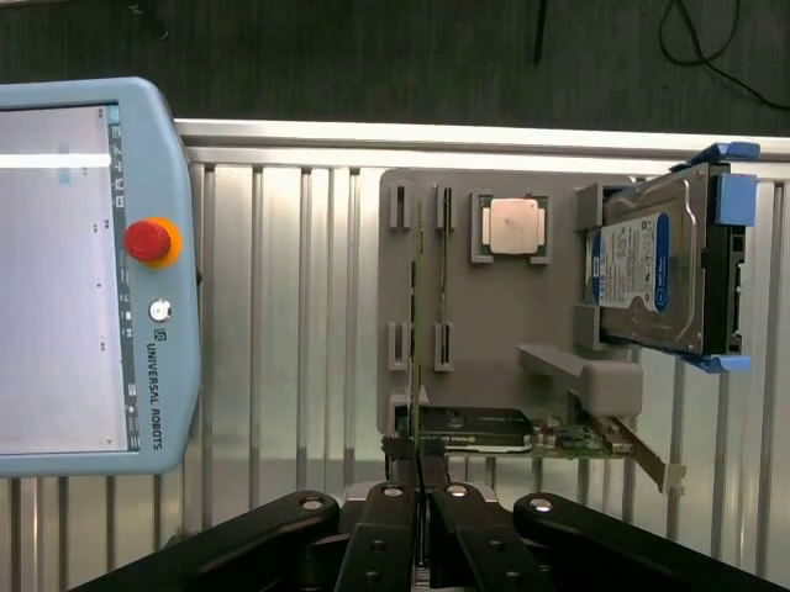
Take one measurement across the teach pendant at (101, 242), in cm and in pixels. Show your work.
Physical span ≈ 29.5 cm
Endpoints: (101, 79), (101, 475)
Span in pixels = 475 - 79 = 396 px
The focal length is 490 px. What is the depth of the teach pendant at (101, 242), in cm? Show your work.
Depth = focal length × physical span / span in pixels = 490 × 29.5 / 396 = 36.5 cm
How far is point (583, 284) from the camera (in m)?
0.40
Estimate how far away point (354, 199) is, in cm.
40.2
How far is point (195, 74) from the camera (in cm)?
120.0
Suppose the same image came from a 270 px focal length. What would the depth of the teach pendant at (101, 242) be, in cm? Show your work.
Depth = focal length × physical span / span in pixels = 270 × 29.5 / 396 = 20.1 cm
